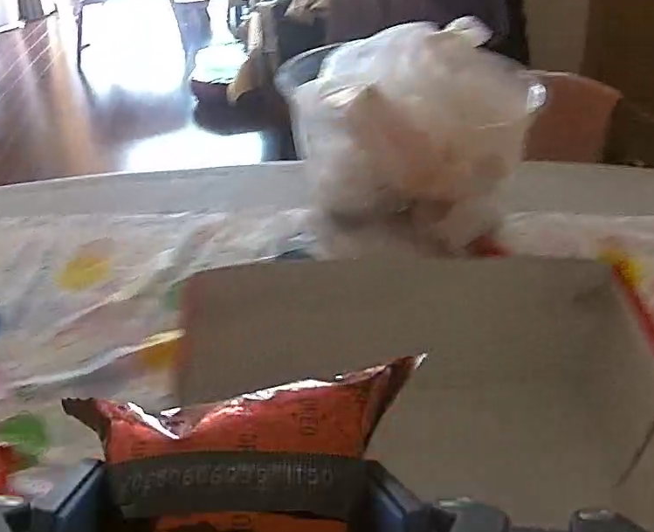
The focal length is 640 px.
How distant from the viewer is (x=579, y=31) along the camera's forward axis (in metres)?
2.116

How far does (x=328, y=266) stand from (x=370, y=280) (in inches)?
1.12

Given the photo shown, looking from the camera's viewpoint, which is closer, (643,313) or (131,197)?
(643,313)

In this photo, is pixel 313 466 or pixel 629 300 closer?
pixel 313 466

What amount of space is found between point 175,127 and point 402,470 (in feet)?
8.349

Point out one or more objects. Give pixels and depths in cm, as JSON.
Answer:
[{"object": "red-brown snack bag", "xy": [248, 418], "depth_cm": 12.9}]

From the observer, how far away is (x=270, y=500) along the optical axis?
0.115 m

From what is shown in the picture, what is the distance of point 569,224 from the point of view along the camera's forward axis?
0.640 m

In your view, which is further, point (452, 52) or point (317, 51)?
point (317, 51)

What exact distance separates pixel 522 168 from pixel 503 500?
0.454m

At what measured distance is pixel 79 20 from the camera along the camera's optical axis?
320.1cm

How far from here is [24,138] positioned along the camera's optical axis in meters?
2.744

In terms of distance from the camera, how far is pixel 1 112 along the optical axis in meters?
3.048

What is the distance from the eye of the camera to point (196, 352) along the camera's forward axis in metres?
0.383

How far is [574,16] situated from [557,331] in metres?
2.027

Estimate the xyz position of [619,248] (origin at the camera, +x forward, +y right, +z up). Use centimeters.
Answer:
(60.6, 29.3, 2.2)

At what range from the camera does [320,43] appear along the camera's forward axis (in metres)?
1.943

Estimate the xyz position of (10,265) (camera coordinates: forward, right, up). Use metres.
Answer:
(0.582, -0.306, 0.005)
